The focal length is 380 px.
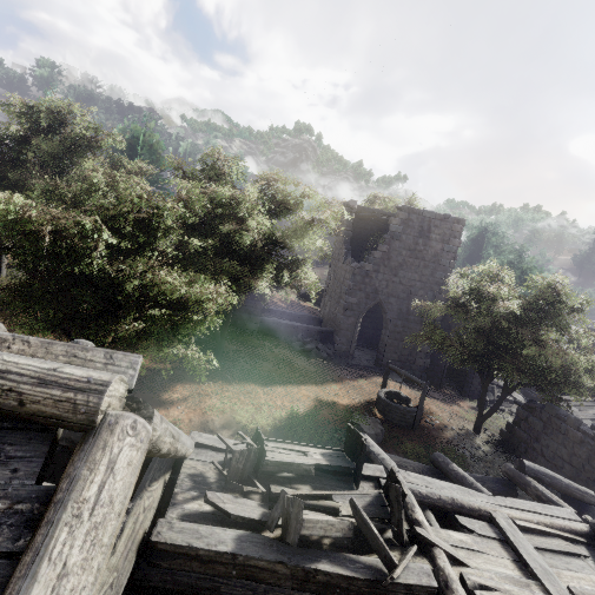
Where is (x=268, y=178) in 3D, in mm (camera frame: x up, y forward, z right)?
(5293, 16316, -1303)

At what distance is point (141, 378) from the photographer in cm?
1406

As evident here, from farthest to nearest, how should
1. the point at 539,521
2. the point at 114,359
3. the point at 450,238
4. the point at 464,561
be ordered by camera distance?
1. the point at 450,238
2. the point at 539,521
3. the point at 464,561
4. the point at 114,359

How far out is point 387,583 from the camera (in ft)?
18.7

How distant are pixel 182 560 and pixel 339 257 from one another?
21131 millimetres

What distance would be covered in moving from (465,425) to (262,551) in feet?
46.3

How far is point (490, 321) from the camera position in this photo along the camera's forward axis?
14.6 meters

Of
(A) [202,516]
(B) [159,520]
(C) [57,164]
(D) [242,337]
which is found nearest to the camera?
(B) [159,520]

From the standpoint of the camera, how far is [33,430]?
2.87 meters

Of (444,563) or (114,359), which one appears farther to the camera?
(444,563)

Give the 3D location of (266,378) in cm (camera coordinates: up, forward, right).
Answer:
(-334, 1598, -128)

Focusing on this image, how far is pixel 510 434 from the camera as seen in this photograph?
55.4ft

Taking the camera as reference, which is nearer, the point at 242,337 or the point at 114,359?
the point at 114,359

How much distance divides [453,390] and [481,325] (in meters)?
12.5

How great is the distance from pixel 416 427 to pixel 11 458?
618 inches

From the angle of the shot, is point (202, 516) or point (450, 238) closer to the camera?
point (202, 516)

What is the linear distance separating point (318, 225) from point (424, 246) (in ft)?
34.2

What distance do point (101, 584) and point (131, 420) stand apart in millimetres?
3338

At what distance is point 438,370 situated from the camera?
2496 cm

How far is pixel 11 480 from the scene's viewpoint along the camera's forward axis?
262 centimetres

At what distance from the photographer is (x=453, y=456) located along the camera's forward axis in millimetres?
14530

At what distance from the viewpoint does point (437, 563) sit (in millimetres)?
6481

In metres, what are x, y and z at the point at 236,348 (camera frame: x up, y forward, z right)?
(-2.35, 18.09, -2.91)
